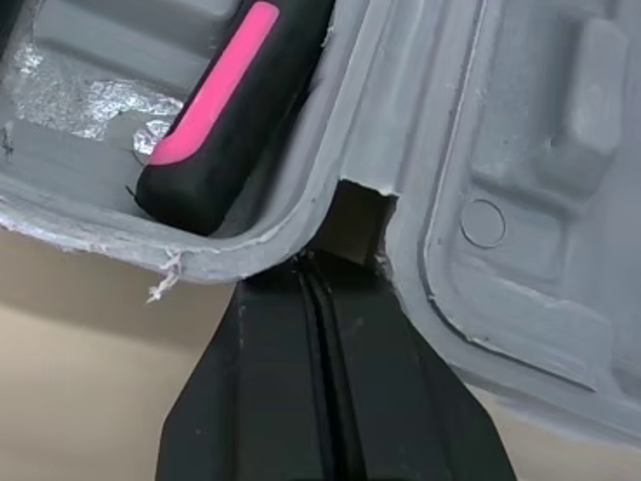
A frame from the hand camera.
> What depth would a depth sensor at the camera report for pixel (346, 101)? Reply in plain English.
About 8.9 cm from the camera.
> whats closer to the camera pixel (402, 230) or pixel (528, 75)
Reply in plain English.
Pixel (402, 230) is closer.
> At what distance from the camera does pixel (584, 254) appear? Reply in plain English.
Approximately 11.4 cm.
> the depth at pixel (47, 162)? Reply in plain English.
Estimated at 9.2 cm.
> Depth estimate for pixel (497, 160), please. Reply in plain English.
It's roughly 11.1 cm from the lens.
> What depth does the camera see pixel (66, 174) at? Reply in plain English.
Close to 9.2 cm.
